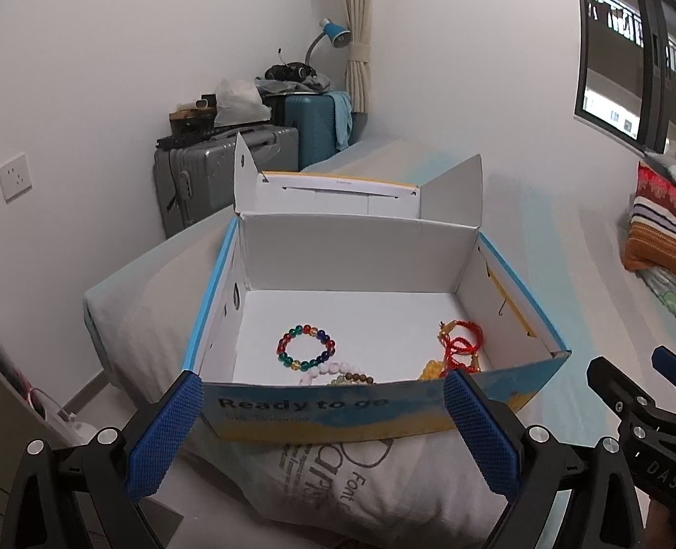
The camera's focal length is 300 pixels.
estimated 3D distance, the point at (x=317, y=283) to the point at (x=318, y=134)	83.7 cm
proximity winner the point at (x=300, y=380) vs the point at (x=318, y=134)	the point at (x=300, y=380)
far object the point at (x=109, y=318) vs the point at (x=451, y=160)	the point at (x=451, y=160)
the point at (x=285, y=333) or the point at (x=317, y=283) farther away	the point at (x=317, y=283)
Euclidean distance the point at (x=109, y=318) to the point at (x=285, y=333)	30.2 cm
